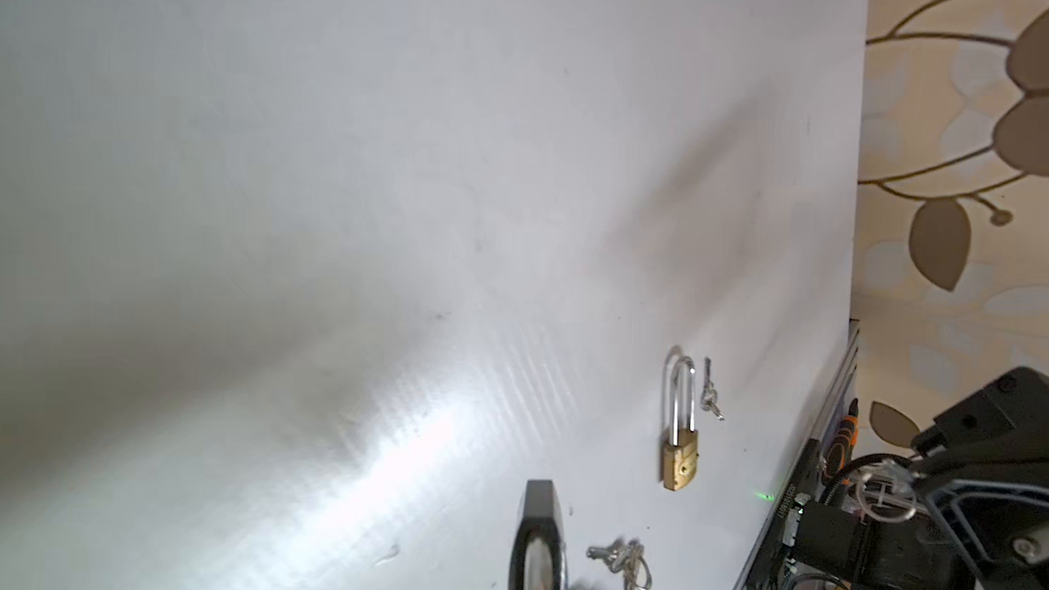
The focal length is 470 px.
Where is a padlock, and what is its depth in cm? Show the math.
Location: (680, 444)
Endpoints: (680, 357), (680, 489)
Span in pixels = 489 - 357 = 132 px
True span ≈ 7.3 cm
Depth = focal length * true span / span in pixels = 470 * 7.3 / 132 = 26.0 cm
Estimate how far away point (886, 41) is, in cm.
49.5
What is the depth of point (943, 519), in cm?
18.5
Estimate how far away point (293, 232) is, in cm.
11.5
